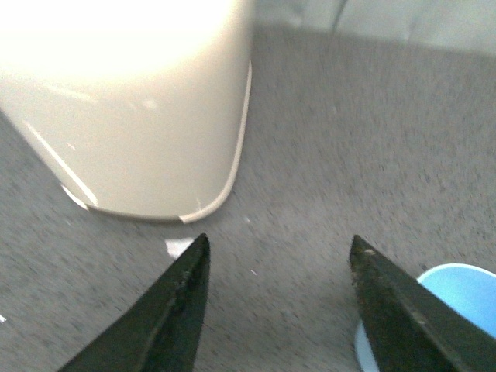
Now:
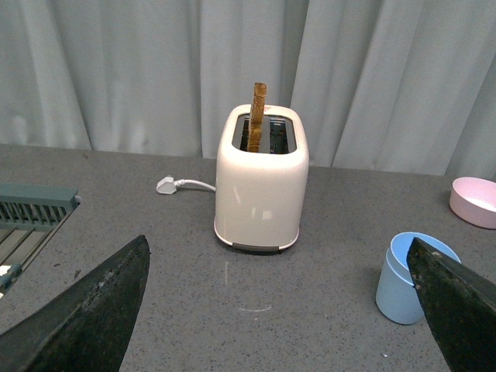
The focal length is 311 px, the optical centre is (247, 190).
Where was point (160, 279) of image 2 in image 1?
out of view
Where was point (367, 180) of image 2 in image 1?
[391, 64]
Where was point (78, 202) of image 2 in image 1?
out of view
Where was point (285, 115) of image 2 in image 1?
out of view
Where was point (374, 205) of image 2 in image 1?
[394, 117]
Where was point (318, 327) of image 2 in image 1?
out of view
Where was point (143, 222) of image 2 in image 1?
out of view
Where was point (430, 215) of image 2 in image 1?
[490, 142]
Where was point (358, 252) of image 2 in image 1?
[344, 222]
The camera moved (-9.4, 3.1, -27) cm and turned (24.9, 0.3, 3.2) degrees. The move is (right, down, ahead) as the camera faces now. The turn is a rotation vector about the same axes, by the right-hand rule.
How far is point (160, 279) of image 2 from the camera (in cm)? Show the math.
Match in image 1: out of view, so can't triangulate
Estimated depth ≈ 43.2 cm
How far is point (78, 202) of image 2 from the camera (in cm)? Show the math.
Match in image 1: out of view, so can't triangulate
Estimated depth ≈ 58.3 cm
